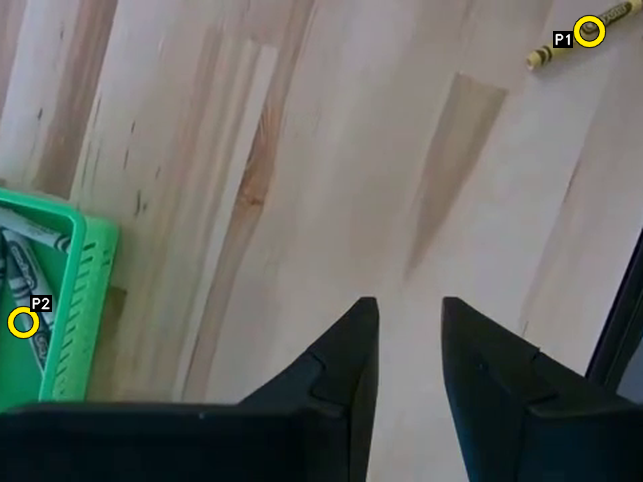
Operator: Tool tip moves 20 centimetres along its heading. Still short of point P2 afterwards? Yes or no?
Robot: No
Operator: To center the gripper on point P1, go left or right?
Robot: Right, judging by the image.
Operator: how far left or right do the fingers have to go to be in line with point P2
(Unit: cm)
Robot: 20.3 centimetres to the left to line up with point P2.
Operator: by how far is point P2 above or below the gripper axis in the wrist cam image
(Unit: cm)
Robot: Target offset 6.5 centimetres down.
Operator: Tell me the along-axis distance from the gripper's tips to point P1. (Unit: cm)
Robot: Close to 15.9 centimetres.
